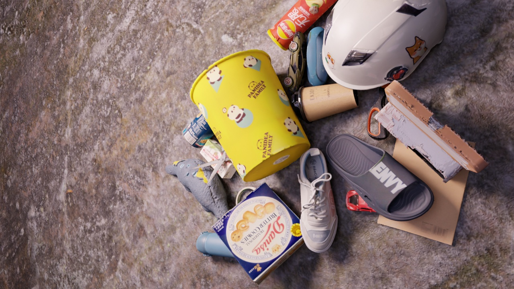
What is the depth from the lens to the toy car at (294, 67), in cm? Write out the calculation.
Opposite edges: (300, 32), (291, 94)
Real size across the line of sight ≈ 15.7 cm
Apparent size = √((300 - 291)² + (94 - 32)²) = 63 px
Focal length ≈ 370 px
Distance from the camera = focal length · real size / apparent size = 370 · 15.7 / 63 = 92.2 cm
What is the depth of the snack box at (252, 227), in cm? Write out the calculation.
Opposite edges: (238, 194), (292, 254)
Real size across the line of sight ≈ 20.1 cm
Apparent size = √((292 - 238)² + (254 - 194)²) = 81 px
Distance from the camera = focal length · real size / apparent size = 370 · 20.1 / 81 = 91.8 cm
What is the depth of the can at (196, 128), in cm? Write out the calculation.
Opposite edges: (207, 122), (187, 142)
Real size across the line of sight ≈ 8.2 cm
Apparent size = √((207 - 187)² + (142 - 122)²) = 28 px
Distance from the camera = focal length · real size / apparent size = 370 · 8.2 / 28 = 108.4 cm
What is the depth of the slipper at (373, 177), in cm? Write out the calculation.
Opposite edges: (331, 140), (423, 214)
Real size across the line of sight ≈ 25.0 cm
Apparent size = √((423 - 331)² + (214 - 140)²) = 118 px
Distance from the camera = focal length · real size / apparent size = 370 · 25.0 / 118 = 78.4 cm
